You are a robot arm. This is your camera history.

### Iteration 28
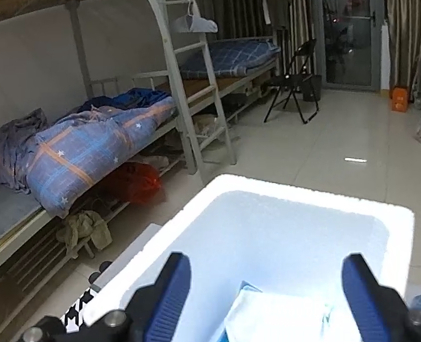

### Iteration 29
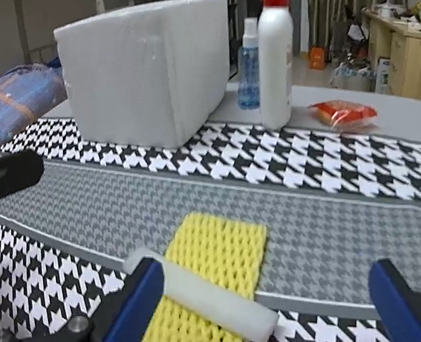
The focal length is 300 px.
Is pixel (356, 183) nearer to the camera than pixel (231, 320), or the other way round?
pixel (231, 320)
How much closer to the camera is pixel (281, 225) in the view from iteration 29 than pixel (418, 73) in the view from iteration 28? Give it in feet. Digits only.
7
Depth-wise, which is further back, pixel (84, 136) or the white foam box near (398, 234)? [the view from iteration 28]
pixel (84, 136)
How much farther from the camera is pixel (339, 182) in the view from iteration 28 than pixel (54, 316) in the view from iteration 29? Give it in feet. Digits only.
5
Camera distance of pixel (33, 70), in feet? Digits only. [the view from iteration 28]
6
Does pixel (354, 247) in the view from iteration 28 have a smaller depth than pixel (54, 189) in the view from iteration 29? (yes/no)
Yes.
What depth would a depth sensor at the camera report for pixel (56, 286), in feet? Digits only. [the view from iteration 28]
5
